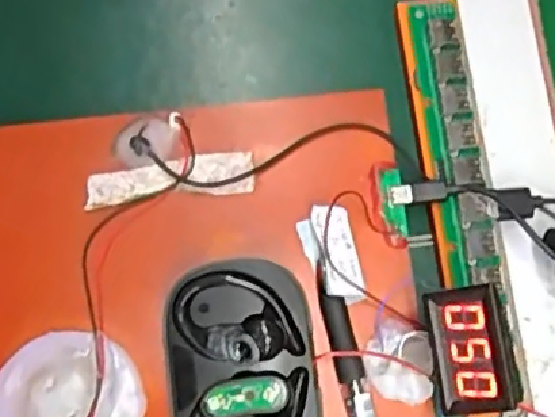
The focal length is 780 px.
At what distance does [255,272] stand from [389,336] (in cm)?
6.6

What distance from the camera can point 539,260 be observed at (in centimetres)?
36.0

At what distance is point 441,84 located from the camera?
36.4 centimetres

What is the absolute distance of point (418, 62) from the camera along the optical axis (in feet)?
1.221

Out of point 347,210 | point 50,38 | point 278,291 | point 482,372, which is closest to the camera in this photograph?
point 482,372

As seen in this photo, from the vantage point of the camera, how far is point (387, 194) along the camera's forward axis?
0.353 metres

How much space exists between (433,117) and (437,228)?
0.052 metres

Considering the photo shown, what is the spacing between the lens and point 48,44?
0.396 m

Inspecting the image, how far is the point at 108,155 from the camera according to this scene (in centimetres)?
35.5

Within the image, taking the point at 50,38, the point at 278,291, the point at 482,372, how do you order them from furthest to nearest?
the point at 50,38, the point at 278,291, the point at 482,372

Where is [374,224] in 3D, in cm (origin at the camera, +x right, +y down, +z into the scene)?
(4.4, 0.7, 35.0)

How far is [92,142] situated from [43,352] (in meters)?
0.095

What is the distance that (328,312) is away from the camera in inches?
13.08

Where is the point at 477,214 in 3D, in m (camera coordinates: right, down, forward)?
(0.090, 0.003, 0.350)

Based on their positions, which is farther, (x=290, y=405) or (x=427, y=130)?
(x=427, y=130)

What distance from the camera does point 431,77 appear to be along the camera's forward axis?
36.7 cm

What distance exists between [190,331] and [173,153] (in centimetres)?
8.6

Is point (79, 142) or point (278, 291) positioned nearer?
point (278, 291)

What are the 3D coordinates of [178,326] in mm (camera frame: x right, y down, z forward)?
(-40, 47, 311)

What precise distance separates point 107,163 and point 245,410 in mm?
130

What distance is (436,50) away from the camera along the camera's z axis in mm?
368

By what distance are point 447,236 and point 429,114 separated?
0.058 m

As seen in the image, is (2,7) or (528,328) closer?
(528,328)
